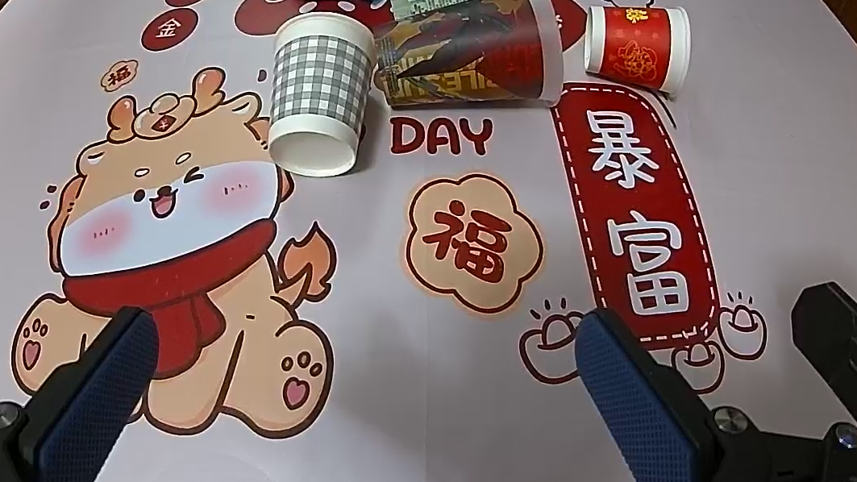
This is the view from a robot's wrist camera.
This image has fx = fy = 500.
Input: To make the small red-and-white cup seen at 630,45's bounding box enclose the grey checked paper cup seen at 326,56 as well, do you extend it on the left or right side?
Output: left
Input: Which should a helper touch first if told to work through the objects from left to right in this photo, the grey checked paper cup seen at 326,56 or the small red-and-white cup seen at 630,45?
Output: the grey checked paper cup
